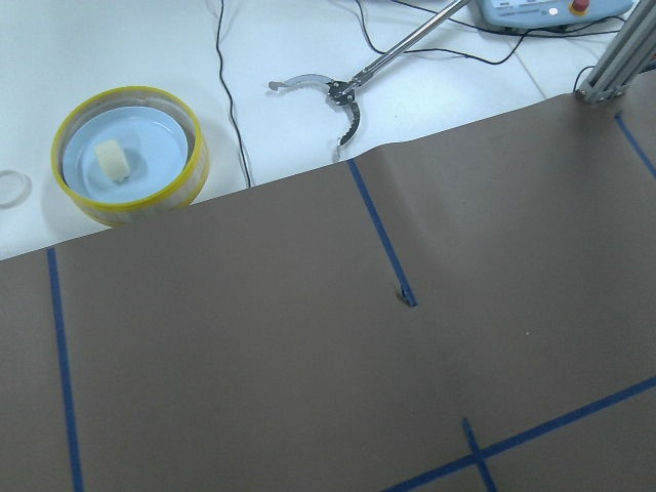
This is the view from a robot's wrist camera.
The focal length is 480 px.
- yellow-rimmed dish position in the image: (128, 154)
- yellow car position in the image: not in the image
